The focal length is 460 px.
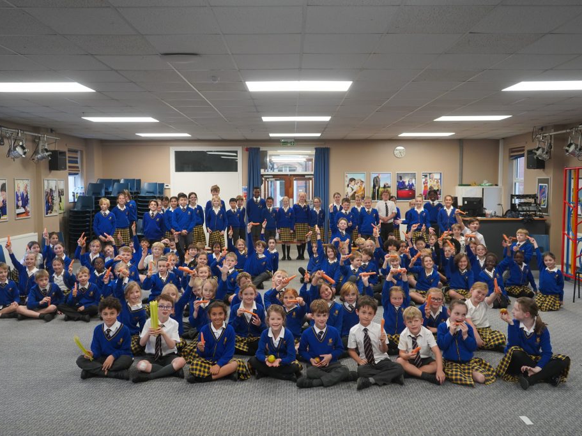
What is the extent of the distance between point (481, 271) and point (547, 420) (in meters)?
3.38

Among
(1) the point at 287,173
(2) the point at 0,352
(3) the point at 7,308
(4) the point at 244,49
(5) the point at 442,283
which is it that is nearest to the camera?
(4) the point at 244,49

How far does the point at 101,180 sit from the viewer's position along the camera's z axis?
12117 millimetres

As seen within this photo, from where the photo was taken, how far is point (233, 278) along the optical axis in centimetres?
657

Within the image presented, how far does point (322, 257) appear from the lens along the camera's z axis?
23.7 ft

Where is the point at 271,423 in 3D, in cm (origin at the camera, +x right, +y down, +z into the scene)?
(-14, 147, 330)

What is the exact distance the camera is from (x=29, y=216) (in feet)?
30.6

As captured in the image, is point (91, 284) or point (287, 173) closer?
point (91, 284)

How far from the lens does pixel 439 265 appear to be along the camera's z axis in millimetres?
8404

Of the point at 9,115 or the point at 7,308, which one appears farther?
the point at 9,115

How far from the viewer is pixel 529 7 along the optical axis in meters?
3.12

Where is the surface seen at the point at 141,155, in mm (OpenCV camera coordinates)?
(-4050, -1696, 12527)

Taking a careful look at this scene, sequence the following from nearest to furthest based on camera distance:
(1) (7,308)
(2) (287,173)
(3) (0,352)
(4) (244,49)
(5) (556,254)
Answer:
(4) (244,49) < (3) (0,352) < (1) (7,308) < (5) (556,254) < (2) (287,173)

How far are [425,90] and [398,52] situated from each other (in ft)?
5.91

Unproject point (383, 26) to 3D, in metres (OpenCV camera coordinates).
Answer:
(0.69, -1.43, 3.47)

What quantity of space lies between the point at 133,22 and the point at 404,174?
32.8ft

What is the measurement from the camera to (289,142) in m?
12.3

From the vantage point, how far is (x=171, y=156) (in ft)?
41.0

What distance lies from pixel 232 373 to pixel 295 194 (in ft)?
29.6

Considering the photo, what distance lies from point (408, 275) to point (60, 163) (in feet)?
25.1

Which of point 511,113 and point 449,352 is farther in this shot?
point 511,113

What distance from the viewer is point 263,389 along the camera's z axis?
12.8ft

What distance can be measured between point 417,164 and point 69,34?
10158 mm
